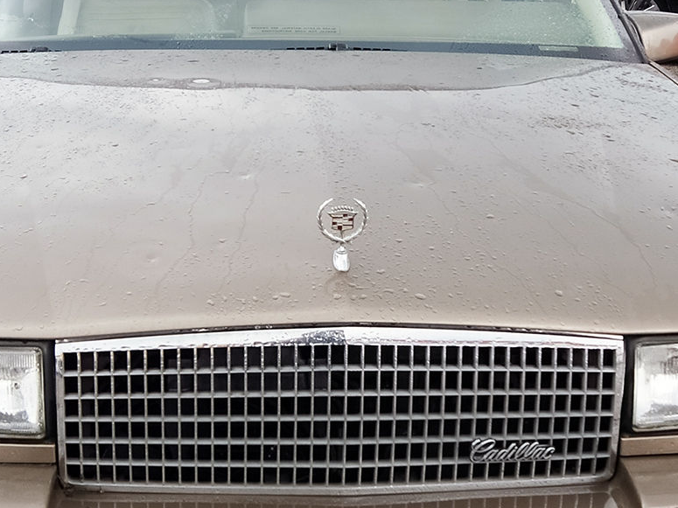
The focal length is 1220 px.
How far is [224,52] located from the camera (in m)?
2.88

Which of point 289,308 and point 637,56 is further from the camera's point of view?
point 637,56

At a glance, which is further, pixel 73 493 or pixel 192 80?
pixel 192 80

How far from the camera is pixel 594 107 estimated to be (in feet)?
8.42

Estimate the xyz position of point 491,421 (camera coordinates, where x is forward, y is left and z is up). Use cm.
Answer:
(183, -23, -25)

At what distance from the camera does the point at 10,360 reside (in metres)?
1.81

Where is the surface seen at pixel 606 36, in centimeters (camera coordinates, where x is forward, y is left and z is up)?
(307, -67, 54)

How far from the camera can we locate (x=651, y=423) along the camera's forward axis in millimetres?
1902

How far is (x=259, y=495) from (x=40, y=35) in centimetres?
156

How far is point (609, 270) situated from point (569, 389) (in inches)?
8.6

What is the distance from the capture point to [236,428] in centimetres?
181

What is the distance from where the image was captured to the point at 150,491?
1.83 metres

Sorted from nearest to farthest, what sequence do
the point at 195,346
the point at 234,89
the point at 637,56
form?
1. the point at 195,346
2. the point at 234,89
3. the point at 637,56

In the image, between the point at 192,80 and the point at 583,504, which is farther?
the point at 192,80

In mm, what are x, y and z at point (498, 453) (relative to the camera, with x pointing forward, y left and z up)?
(1856, -242, -303)

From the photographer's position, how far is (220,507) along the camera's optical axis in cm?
181

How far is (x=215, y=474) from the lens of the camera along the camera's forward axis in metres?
1.84

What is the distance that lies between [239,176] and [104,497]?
0.61m

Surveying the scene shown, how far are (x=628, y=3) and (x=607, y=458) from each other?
9173 mm

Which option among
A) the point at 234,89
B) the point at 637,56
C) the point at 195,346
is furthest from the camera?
the point at 637,56

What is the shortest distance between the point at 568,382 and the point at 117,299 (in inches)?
27.1

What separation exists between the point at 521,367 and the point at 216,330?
17.9 inches

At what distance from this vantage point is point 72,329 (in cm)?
178
